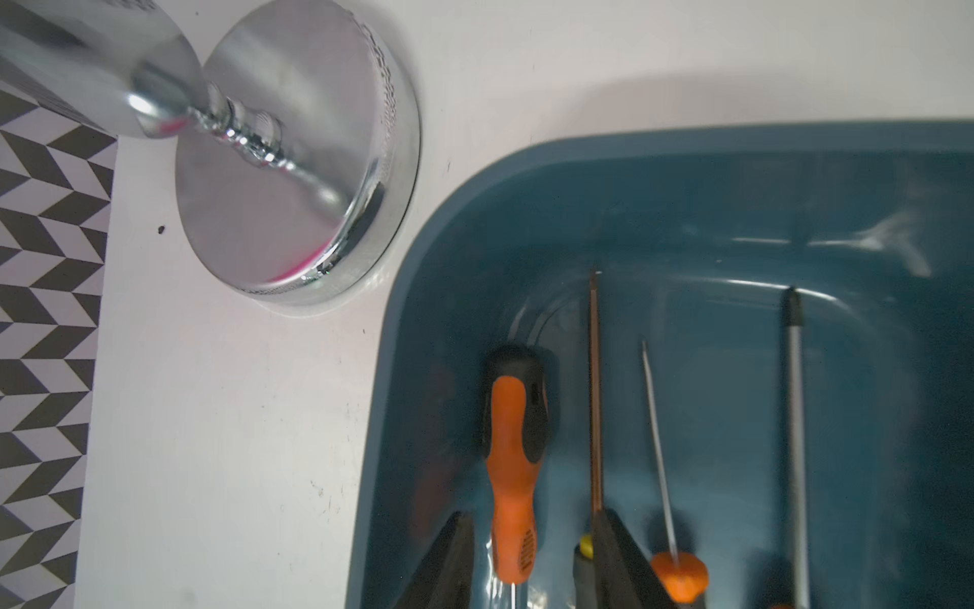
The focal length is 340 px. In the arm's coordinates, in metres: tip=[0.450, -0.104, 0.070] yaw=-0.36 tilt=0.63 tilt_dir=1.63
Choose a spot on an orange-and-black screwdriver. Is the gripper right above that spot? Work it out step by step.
Orange-and-black screwdriver: at (514, 447)
Where the gripper would land: (537, 477)
Error right in the picture: about -0.007 m
Error up in the picture: about 0.011 m
Picture right, in the arm's axes = (cos(yaw), sin(yaw)) = (cos(-0.36), sin(-0.36)) = (0.936, -0.352)
Picture up, in the arm's axes = (-sin(yaw), cos(yaw)) = (0.352, 0.936)
Move = error right * picture right + error up * picture up = -0.007 * (0.936, -0.352) + 0.011 * (0.352, 0.936) = (-0.003, 0.013) m
New position = tip + move = (0.450, -0.104) + (-0.003, 0.013) = (0.447, -0.091) m
Distance to move = sqrt((-0.003)^2 + 0.013^2) = 0.013 m
Lined up (within 0.02 m)? 0.013 < 0.02, so yes
